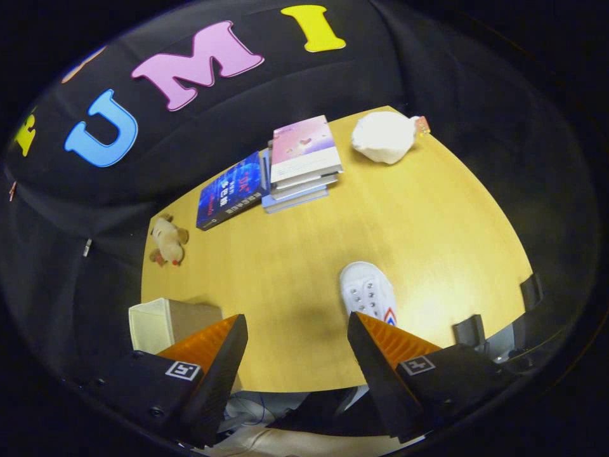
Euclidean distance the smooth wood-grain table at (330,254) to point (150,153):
76 cm.
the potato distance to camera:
Can't see any potato.
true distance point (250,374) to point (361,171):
61 cm.
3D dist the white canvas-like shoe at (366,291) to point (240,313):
29 cm.
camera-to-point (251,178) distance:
52 cm.
